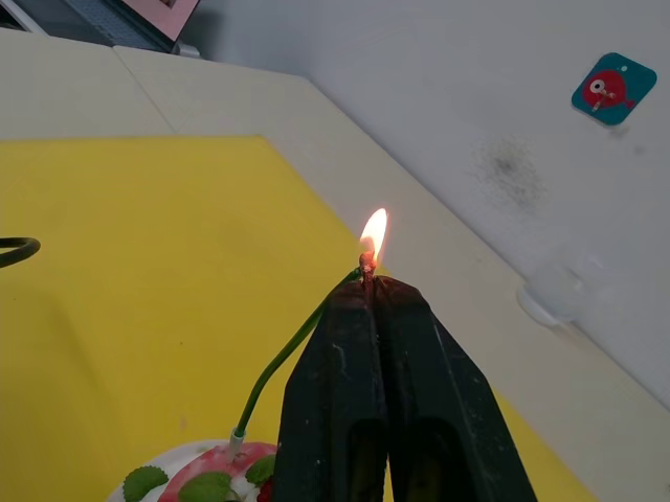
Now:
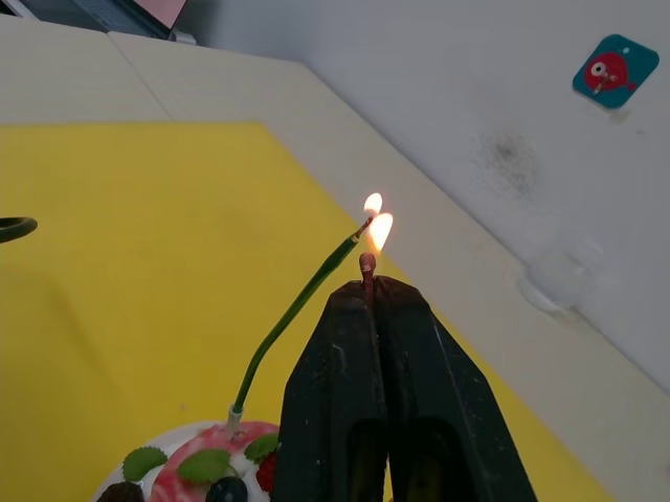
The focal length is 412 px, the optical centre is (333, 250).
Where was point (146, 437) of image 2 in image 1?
[146, 457]
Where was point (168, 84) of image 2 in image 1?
[171, 97]
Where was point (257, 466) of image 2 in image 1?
[257, 490]
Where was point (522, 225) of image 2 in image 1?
[522, 239]
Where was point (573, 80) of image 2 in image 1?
[572, 96]
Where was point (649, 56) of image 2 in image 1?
[647, 75]
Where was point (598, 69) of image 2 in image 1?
[597, 86]
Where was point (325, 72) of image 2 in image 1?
[326, 85]
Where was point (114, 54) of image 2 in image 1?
[119, 68]
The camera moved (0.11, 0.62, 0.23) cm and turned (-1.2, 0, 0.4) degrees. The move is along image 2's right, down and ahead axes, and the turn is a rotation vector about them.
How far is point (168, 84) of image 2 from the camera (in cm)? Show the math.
Match in image 1: (171, 97)
Lens distortion: small
Corrected for the turn = (171, 97) rotated by (1.2, 0, -0.4) degrees = (169, 88)
Disparity in y = 88 − 84 = 4 px, too small to triangulate
Depth by eye ≈ 55.3 cm
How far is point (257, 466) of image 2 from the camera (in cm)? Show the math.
Match in image 1: (257, 490)
Lens distortion: small
Corrected for the turn = (257, 490) rotated by (1.2, 0, -0.4) degrees = (260, 479)
Disparity in y = 479 − 466 = 13 px
Pixels from centre = 479 − 250 = 229 px
Depth = (focal length × move down − pixels from centre × move ahead) ÷ disparity = (412 × 0.62 − 229 × 0.23) ÷ 13 = (255.44 − 52.67) ÷ 13 = 202.77 ÷ 13 = 15.6 cm
